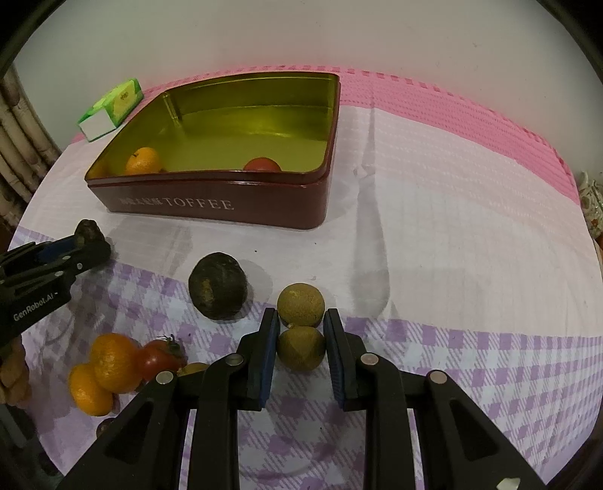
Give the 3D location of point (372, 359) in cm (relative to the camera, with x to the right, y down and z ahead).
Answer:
(2.7, 3.8, 7.7)

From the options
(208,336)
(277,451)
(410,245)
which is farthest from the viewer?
(410,245)

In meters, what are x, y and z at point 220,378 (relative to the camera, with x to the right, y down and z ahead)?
(-0.027, 0.042, 0.068)

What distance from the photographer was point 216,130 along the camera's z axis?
229 millimetres

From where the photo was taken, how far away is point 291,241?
6.29 inches

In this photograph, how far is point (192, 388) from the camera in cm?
6.6

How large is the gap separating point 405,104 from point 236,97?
0.752 ft

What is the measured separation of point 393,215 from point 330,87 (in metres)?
0.16

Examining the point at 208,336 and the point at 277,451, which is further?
the point at 208,336

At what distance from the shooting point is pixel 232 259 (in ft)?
0.42

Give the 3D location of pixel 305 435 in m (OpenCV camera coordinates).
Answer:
(0.004, 0.102, 0.104)

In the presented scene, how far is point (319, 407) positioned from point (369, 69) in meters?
0.47

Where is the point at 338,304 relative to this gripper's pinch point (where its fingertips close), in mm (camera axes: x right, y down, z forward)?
(23, -7, 10)

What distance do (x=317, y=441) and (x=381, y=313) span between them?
0.09m

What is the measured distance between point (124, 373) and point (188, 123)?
11.42 inches

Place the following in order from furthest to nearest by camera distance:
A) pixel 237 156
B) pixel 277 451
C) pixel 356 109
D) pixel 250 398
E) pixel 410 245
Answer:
pixel 356 109 → pixel 237 156 → pixel 410 245 → pixel 277 451 → pixel 250 398

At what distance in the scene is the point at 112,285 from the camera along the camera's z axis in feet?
0.49

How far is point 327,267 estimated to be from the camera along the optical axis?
15.0 cm

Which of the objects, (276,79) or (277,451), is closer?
(277,451)

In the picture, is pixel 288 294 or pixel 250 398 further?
pixel 288 294

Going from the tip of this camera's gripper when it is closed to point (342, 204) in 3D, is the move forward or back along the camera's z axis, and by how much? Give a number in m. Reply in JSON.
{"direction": "forward", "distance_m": 0.042}

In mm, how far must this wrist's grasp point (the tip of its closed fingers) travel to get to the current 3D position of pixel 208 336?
60

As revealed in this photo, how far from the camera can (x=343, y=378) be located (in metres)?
0.07

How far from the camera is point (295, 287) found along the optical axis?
120 mm

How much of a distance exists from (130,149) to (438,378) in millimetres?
336

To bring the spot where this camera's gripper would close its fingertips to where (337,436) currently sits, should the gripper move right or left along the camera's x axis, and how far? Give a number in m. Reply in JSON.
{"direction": "right", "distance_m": 0.020}

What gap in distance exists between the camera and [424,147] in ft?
0.67
